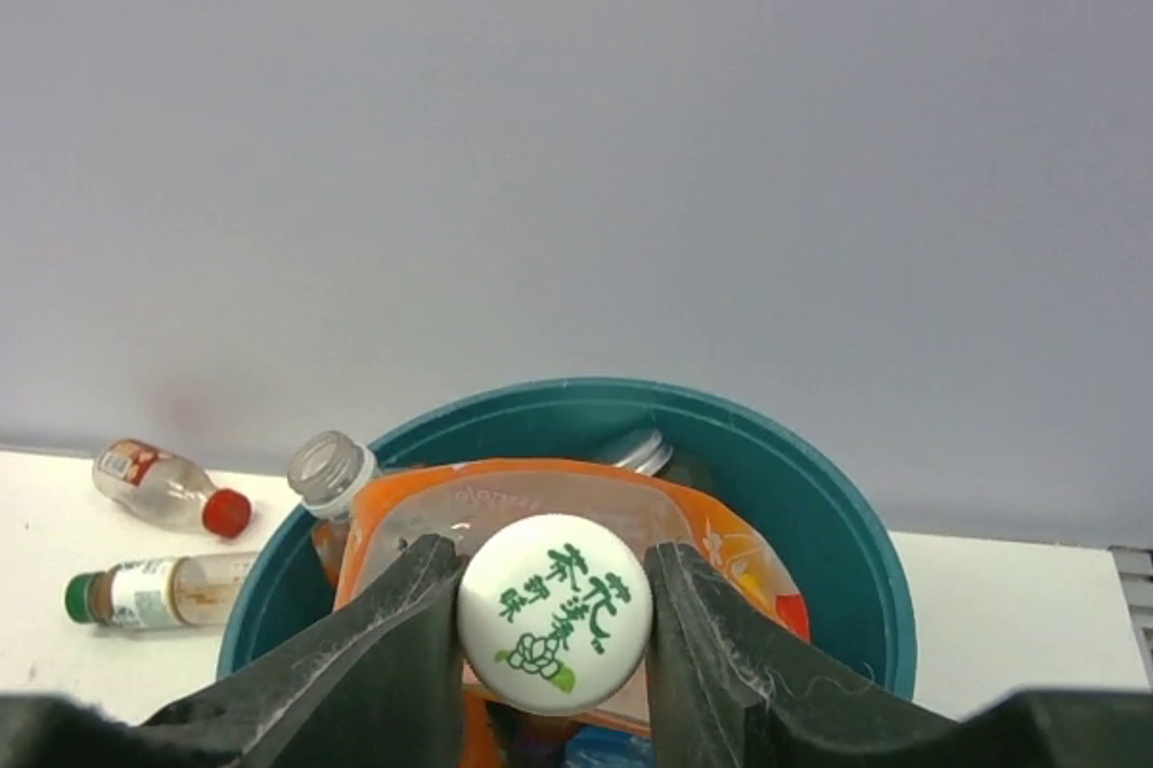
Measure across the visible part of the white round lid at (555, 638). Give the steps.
True span ≈ 2.8 cm
Edges: (555, 514), (555, 715)
Span in pixels = 715 - 514 = 201 px
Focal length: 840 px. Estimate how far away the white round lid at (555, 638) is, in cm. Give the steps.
Distance from the camera = focal length × true span / span in pixels = 840 × 2.8 / 201 = 11.7 cm
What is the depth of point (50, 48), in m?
0.521
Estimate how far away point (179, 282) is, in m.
0.639
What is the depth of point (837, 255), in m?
0.504
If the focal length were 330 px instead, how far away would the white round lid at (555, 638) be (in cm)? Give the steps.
Distance from the camera = focal length × true span / span in pixels = 330 × 2.8 / 201 = 4.6 cm
